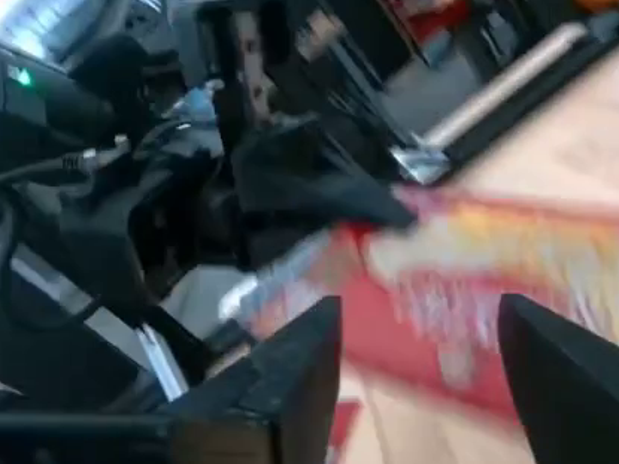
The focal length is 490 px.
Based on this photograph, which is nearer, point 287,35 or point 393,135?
point 287,35

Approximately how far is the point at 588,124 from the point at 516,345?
1.611ft

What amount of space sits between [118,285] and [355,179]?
115 mm

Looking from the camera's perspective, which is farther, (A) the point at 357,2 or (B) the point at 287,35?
(A) the point at 357,2

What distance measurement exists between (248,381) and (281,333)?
1.8 cm

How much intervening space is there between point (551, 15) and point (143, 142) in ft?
9.376

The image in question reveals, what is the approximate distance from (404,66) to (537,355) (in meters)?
3.921

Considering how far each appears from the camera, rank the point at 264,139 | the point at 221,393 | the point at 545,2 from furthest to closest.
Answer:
the point at 545,2, the point at 264,139, the point at 221,393

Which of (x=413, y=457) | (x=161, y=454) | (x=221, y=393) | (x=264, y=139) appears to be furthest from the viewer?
(x=413, y=457)

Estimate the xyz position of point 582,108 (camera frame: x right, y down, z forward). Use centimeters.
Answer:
(31.1, -14.2, 51.1)

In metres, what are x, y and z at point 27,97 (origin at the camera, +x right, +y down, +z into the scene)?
(-0.123, -0.059, 0.228)

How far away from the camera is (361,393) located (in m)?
0.424

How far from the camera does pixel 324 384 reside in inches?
3.28

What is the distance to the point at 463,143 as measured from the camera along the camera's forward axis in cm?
61.7

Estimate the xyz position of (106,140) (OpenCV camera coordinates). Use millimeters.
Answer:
(-103, -47, 261)

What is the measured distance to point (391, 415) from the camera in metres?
0.379

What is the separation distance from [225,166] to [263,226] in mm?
34

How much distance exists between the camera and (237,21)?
203 millimetres

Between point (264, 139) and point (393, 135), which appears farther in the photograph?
point (393, 135)

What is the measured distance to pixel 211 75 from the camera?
0.680 feet

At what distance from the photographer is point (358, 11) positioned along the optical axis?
3603 mm

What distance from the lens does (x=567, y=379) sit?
7.0cm

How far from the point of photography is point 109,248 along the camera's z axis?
0.214 m
